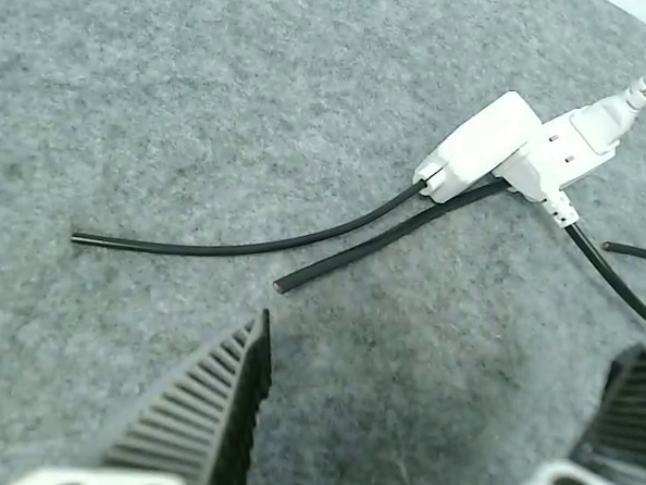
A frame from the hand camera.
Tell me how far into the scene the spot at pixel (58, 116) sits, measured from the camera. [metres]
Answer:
About 0.174 m
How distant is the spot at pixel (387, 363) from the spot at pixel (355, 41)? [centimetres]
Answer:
About 15.9 cm
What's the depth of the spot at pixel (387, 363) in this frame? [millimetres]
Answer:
About 173 mm
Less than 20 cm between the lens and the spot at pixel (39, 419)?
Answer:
Yes
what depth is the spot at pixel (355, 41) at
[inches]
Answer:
About 9.6 in
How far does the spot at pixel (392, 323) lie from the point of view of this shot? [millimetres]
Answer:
About 180 mm
